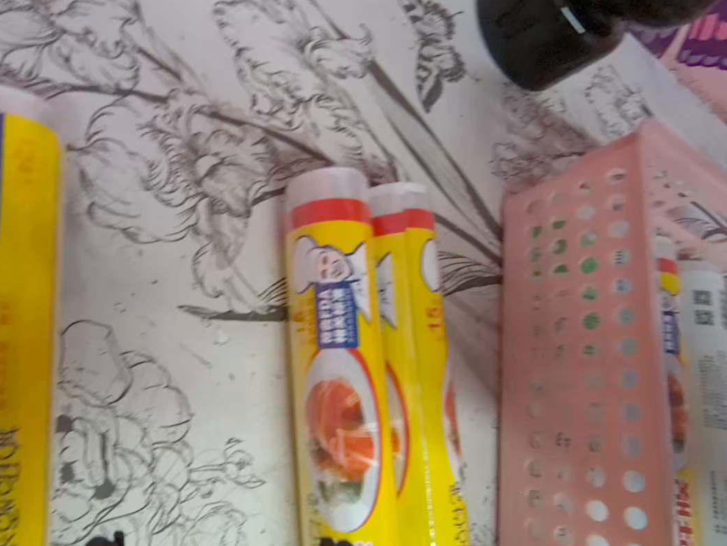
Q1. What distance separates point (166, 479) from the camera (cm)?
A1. Its depth is about 17 centimetres.

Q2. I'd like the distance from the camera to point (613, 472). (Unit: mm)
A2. Maybe 259 millimetres.

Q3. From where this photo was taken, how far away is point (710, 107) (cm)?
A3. 68 centimetres from the camera.

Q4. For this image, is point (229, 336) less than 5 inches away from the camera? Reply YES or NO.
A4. NO.

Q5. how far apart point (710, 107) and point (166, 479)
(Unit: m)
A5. The distance is about 0.72 metres.

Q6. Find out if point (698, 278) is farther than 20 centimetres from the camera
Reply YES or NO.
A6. YES.

